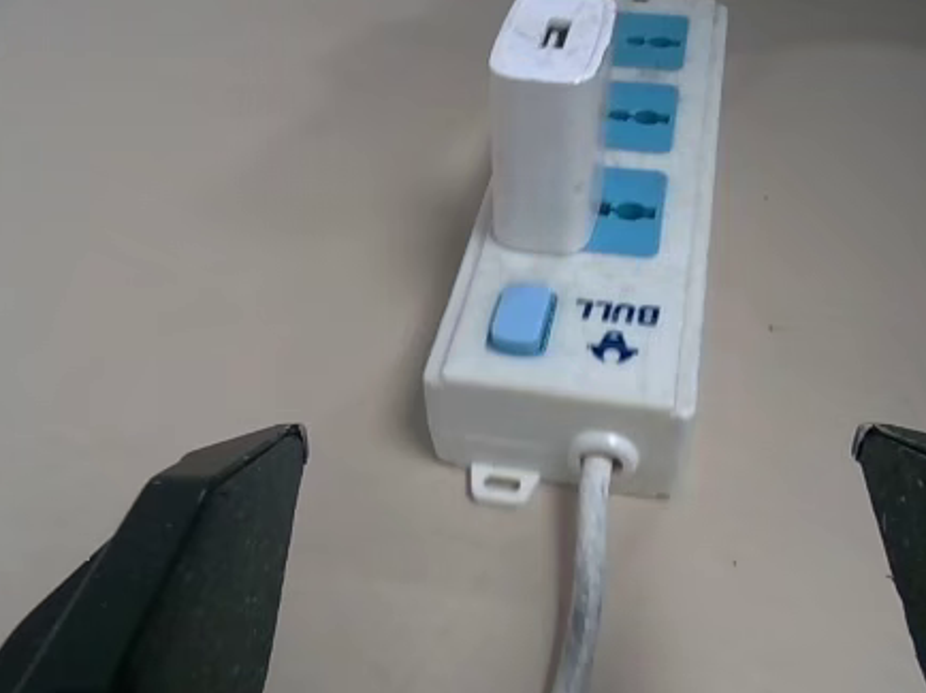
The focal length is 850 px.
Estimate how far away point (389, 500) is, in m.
0.187
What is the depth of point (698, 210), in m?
0.197
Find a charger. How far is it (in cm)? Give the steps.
Position in the image: (553, 126)
Edge pixels: (491, 113), (602, 126)
Apparent size = sqrt((602 - 491)**2 + (126 - 113)**2) = 112 px
True size ~ 2.2 cm
Depth = focal length * true size / apparent size = 850 * 2.2 / 112 = 16.7 cm
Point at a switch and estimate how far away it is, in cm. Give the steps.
Position in the image: (521, 318)
Edge pixels: (491, 313), (551, 326)
Apparent size = sqrt((551 - 491)**2 + (326 - 313)**2) = 61 px
True size ~ 1.3 cm
Depth = focal length * true size / apparent size = 850 * 1.3 / 61 = 18.1 cm
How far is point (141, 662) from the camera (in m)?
0.062
